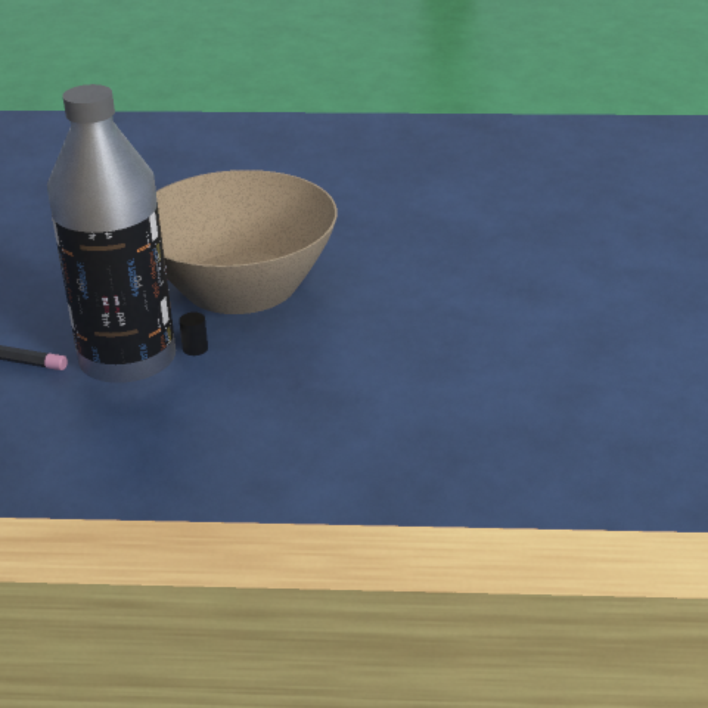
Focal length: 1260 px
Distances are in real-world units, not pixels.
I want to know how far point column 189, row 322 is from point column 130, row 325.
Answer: 5.1cm
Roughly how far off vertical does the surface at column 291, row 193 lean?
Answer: 24°
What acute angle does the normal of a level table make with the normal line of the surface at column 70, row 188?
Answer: 61°
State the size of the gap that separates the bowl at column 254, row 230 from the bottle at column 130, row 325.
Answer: 0.9cm
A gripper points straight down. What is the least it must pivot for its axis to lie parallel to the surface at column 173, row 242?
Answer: 31°
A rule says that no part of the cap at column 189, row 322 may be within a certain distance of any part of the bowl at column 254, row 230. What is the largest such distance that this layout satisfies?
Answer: 2.0cm
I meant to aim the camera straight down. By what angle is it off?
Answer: 56°
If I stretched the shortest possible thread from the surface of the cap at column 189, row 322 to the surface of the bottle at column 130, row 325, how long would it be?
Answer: 0.5cm
